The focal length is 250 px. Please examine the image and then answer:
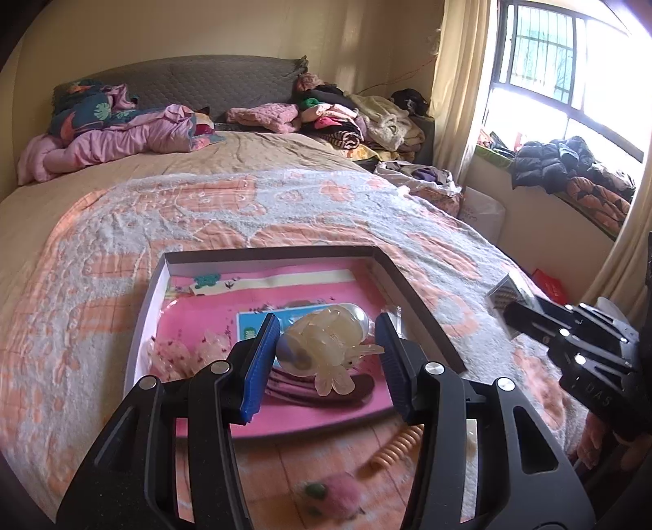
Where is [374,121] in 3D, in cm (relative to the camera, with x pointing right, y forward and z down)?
(33.5, 151.0, -94.0)

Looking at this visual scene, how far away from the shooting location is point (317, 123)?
4.781ft

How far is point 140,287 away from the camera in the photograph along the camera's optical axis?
261 mm

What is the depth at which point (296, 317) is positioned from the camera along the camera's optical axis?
271 millimetres

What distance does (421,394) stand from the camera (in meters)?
0.067

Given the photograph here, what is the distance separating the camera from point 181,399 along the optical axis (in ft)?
0.197

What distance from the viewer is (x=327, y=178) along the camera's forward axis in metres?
0.700

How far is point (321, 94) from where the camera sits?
4.826 feet

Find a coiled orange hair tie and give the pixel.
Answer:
(393, 449)

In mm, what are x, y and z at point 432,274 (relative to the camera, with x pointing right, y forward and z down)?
(175, 385, 25)

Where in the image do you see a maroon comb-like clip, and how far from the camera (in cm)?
[364, 389], 19.1 cm

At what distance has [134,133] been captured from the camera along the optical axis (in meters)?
0.785

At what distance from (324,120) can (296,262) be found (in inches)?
54.96

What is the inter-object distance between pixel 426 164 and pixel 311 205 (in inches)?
58.94

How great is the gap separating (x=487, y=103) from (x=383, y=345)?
276.8cm

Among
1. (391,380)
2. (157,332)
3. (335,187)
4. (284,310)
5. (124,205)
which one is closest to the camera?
(391,380)

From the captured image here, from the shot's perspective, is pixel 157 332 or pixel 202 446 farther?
pixel 157 332

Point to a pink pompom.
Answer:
[338,495]

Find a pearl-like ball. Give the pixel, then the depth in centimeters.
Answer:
(326,341), 8.8 centimeters

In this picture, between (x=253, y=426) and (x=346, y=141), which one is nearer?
(x=253, y=426)

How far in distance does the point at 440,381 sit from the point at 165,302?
0.291m

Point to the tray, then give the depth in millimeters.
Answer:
(416,310), 278 millimeters
